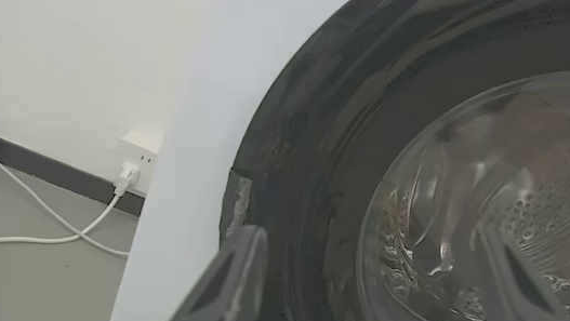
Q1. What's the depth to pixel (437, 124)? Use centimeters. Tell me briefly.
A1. Pixel (437, 124) is at a depth of 35.9 cm.

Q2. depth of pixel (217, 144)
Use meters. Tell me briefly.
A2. The range from the camera to pixel (217, 144) is 0.393 m.

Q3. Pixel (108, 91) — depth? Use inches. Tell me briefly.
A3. From where the picture was taken, pixel (108, 91) is about 42.7 in away.

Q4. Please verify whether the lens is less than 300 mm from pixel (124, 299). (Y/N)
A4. N.

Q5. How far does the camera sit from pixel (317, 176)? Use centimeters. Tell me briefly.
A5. Along the camera's viewing axis, pixel (317, 176) is 35.7 cm out.

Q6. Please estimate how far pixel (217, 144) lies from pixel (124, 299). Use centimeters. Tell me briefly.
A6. From pixel (217, 144) to pixel (124, 299) it is 16.9 cm.

